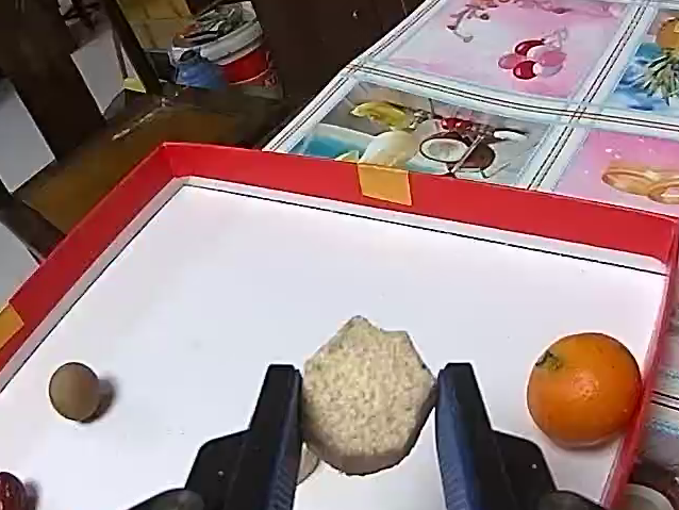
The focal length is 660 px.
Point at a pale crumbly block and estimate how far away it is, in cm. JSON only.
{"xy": [368, 391], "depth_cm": 11.5}
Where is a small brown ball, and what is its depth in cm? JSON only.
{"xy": [79, 395], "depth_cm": 23.3}
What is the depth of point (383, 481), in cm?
19.7
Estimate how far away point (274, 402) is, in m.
0.11
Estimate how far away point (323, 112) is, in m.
0.38
